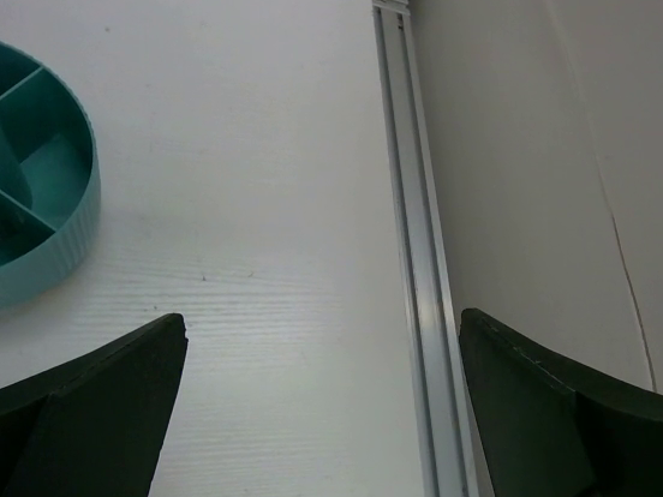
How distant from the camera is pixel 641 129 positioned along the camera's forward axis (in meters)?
0.326

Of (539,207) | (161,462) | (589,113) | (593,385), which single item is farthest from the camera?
(539,207)

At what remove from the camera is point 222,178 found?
0.404 metres

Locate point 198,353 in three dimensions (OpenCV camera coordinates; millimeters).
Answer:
(-98, 78, 349)

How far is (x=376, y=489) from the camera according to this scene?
363 millimetres

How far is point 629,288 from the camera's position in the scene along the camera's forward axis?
1.062 feet

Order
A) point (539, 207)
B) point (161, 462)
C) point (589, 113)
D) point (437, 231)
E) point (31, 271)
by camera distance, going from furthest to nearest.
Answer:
point (437, 231) → point (539, 207) → point (589, 113) → point (161, 462) → point (31, 271)

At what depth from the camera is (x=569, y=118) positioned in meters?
0.384

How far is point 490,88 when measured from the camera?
0.476 metres

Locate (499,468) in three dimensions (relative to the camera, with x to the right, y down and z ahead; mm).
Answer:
(41, 53, 112)

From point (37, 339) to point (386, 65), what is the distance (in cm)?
43.1

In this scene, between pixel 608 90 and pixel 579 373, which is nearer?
pixel 579 373

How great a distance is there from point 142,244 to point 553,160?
0.339m

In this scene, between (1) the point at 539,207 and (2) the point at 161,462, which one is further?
(1) the point at 539,207

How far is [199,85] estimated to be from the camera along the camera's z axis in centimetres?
42.6

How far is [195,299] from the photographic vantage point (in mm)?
362

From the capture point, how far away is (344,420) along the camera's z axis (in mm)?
372

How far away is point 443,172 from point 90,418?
0.474 m

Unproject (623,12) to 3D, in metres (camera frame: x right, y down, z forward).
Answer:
(0.216, -0.174, 0.347)

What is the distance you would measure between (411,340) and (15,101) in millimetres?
339

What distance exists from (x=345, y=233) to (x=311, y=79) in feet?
0.540

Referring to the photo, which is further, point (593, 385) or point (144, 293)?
point (144, 293)

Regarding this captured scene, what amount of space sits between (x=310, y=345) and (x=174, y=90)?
0.248 metres
